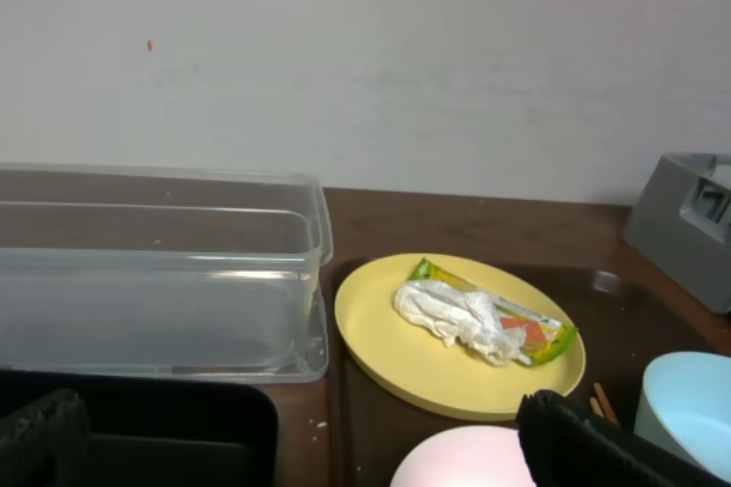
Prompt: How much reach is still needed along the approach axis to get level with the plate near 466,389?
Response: roughly 6.8 inches

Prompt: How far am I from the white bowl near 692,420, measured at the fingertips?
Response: roughly 13.2 inches

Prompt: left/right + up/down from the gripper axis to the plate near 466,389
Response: right by 4.5 inches, down by 5.9 inches

